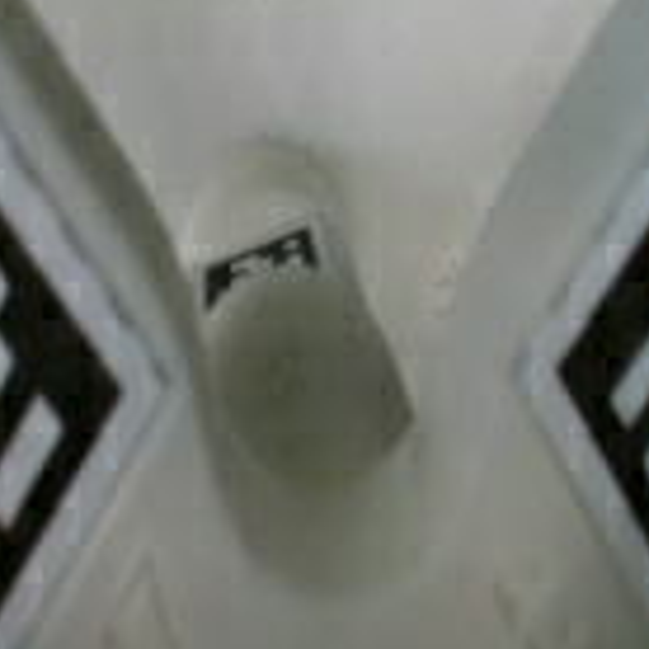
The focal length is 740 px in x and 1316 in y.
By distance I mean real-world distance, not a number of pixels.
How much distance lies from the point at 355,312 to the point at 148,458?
0.055 meters

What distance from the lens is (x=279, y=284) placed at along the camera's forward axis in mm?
114

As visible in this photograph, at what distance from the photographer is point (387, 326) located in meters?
0.179

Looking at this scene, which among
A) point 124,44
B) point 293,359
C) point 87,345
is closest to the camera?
point 87,345

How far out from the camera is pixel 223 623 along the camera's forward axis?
64 millimetres

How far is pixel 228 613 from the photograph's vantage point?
0.064 m

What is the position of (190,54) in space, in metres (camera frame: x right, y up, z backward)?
(-0.029, 0.033, -0.162)

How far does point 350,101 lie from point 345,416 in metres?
0.079

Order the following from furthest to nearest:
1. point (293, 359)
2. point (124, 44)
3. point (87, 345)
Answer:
point (124, 44)
point (293, 359)
point (87, 345)

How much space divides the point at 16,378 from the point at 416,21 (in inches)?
4.93

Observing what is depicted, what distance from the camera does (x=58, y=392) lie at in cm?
5.8

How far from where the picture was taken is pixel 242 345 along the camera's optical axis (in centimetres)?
10.6

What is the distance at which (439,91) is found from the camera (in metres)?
0.171

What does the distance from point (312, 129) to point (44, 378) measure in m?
0.116

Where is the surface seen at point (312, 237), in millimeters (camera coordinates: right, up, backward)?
(-2, 9, -134)

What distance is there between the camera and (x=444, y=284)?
0.590 feet

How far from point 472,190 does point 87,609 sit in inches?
5.16

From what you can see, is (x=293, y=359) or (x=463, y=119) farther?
(x=463, y=119)

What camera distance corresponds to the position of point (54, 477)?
0.059 m

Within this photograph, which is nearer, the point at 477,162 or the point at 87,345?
the point at 87,345

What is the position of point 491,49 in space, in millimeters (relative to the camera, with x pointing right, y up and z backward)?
(37, 34, -171)

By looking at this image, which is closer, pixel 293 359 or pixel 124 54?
pixel 293 359
